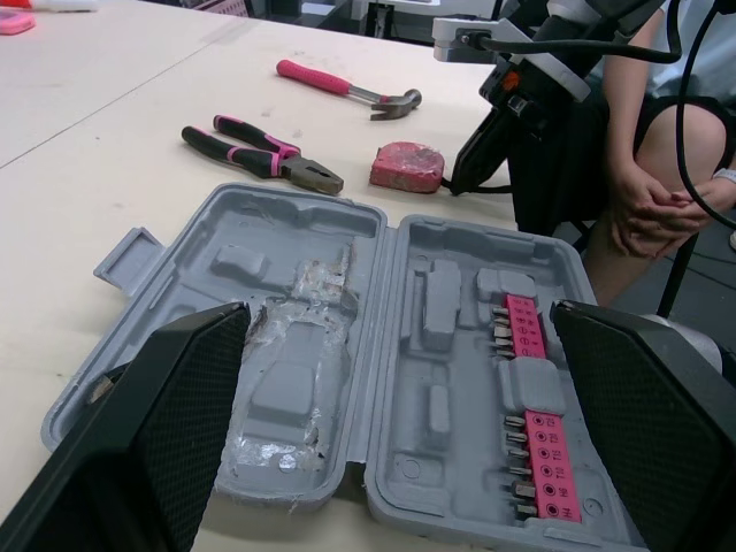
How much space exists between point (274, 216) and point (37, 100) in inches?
12.11

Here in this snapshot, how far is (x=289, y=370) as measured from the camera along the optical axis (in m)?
0.22

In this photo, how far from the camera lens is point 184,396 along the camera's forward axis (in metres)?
0.07

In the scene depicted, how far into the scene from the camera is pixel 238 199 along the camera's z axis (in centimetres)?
31.2

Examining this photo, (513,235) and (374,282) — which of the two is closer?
(374,282)

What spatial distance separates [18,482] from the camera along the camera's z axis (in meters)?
0.17

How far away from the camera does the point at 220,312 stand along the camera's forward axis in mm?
87

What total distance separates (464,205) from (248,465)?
0.864ft

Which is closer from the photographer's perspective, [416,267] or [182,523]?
[182,523]

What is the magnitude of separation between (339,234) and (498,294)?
11.1 cm

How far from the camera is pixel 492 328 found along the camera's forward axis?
0.822 feet

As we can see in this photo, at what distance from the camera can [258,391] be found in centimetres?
20.8

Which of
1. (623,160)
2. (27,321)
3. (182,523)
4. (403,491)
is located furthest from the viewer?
(623,160)

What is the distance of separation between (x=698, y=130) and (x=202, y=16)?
0.85 m

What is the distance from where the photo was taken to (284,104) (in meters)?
0.48

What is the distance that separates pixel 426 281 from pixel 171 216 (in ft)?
0.61

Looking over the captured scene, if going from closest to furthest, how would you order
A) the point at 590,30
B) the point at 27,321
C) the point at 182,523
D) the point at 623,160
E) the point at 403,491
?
the point at 182,523 → the point at 403,491 → the point at 27,321 → the point at 590,30 → the point at 623,160

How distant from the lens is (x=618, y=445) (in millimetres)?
76

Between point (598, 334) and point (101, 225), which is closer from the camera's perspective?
point (598, 334)

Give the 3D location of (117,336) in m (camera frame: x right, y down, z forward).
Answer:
(-0.116, 0.027, 0.209)

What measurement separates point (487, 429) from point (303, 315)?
4.35 inches

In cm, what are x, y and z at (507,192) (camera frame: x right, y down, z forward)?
(12.3, -7.5, 39.0)

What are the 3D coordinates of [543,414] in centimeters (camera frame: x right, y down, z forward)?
(8.0, 6.1, 20.3)
